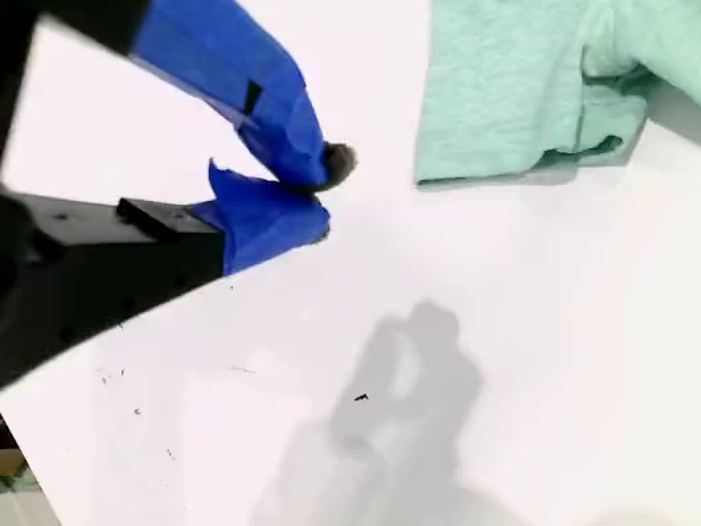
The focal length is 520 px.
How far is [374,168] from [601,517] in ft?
0.386

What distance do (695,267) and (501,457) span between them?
70mm

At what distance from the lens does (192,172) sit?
0.211 m

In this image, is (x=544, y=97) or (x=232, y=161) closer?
(x=544, y=97)

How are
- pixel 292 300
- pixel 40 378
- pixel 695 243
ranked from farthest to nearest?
pixel 40 378, pixel 292 300, pixel 695 243

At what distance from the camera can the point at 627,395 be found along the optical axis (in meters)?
0.131

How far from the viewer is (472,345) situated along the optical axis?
154 millimetres

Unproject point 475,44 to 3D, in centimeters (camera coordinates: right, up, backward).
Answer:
(3.7, 6.5, -15.3)

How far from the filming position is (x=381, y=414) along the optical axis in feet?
0.548

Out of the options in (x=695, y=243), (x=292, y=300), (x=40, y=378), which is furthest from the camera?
(x=40, y=378)

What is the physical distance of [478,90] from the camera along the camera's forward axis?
0.504ft

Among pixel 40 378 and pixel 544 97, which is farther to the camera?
pixel 40 378

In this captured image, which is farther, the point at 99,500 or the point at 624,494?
the point at 99,500

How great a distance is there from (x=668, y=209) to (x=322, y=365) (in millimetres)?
113

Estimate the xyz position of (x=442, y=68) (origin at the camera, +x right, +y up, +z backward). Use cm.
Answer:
(2.8, 6.0, -15.8)

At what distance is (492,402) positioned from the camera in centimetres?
14.9

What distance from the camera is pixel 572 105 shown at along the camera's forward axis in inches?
5.39

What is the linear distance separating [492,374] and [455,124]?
0.244 ft

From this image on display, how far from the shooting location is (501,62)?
0.149m

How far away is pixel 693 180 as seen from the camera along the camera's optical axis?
0.128 meters

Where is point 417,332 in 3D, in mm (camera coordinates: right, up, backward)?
(21, -22, -163)

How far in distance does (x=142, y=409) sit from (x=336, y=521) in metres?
0.100

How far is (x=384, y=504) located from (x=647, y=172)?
12.2cm
